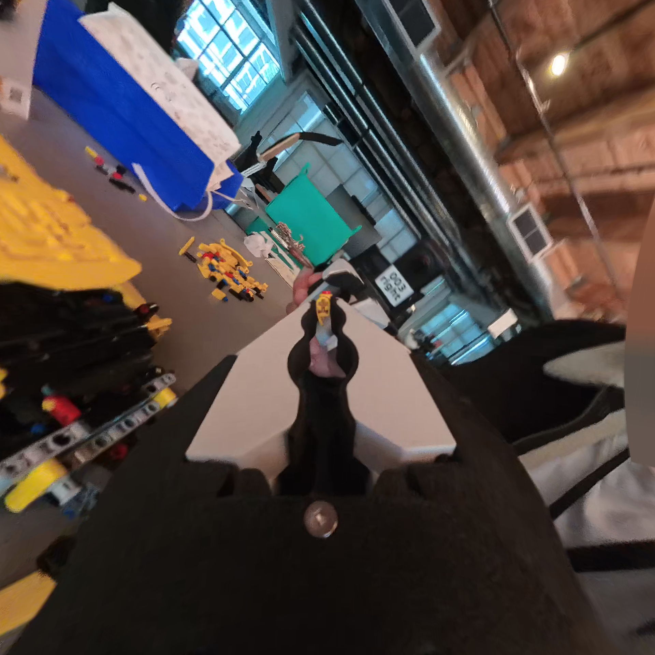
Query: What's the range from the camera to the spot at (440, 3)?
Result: That's 122.2 in.
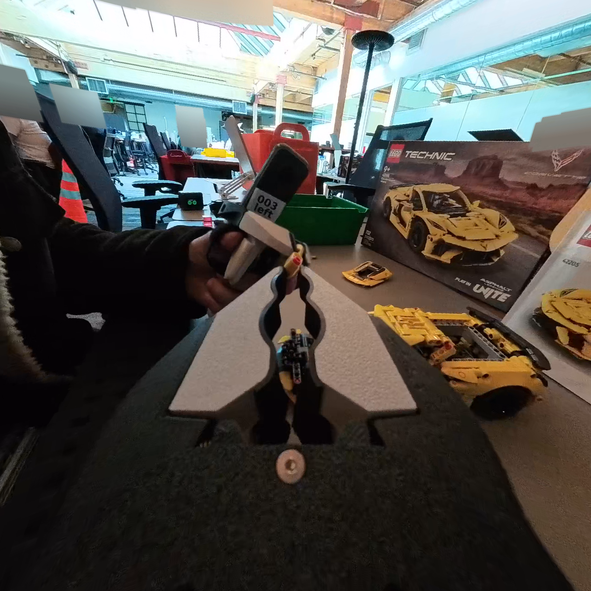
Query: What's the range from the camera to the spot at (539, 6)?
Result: That's 114.4 in.
